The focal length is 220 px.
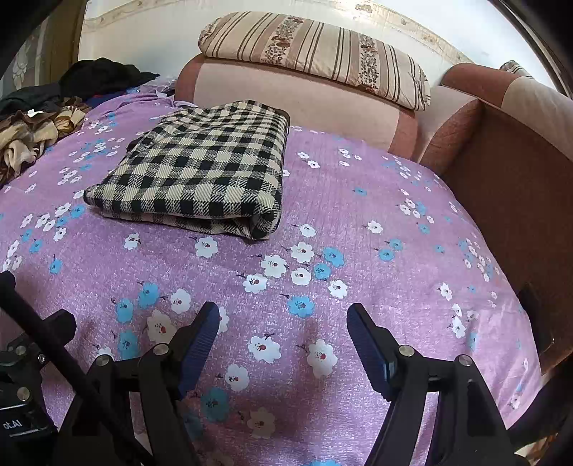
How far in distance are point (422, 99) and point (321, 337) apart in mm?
752

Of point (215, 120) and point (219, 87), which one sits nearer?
point (215, 120)

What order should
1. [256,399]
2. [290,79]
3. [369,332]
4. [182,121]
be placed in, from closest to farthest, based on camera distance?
[369,332] < [256,399] < [182,121] < [290,79]

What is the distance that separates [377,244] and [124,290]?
269 millimetres

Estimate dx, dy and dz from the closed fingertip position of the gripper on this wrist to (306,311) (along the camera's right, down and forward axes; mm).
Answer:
(17, 14, 40)

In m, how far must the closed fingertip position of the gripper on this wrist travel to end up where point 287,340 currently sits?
0.035

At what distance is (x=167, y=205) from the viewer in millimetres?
170

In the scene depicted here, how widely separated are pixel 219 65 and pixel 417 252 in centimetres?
70.8

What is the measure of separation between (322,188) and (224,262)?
7.78 inches

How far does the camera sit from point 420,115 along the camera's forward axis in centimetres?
56.8

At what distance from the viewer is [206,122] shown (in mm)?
305

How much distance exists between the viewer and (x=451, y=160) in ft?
1.905

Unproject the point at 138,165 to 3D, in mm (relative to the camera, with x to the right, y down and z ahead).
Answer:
(-148, -83, 179)

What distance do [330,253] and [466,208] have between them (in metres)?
0.611

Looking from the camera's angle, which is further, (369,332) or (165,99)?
(165,99)

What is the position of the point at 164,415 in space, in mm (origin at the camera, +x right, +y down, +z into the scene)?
(-34, 48, 42)

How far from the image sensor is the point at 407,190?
1.294 ft

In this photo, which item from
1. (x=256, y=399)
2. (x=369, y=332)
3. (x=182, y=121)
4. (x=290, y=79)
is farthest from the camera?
(x=290, y=79)

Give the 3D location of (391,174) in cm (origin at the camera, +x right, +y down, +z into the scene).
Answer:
(24.3, -16.3, 43.3)

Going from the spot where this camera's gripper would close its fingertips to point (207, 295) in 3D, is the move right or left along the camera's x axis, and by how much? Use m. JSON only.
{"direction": "left", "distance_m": 0.059}

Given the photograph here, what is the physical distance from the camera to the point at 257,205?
0.173 m

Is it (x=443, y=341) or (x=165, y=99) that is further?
(x=165, y=99)

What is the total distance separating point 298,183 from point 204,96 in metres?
0.506

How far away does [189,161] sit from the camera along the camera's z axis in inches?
7.71

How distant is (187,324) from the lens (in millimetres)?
140

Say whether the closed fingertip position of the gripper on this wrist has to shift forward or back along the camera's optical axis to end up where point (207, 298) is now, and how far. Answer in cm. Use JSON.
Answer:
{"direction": "forward", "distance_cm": 2.9}

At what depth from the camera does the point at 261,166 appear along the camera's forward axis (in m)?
0.204
